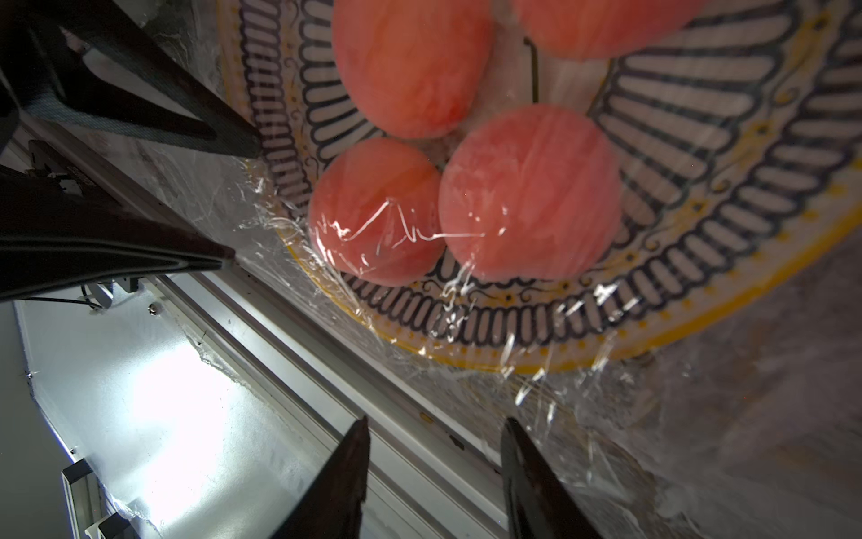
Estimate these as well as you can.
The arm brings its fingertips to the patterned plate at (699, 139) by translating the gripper 72 mm to the right, 79 mm up and 26 mm forward.
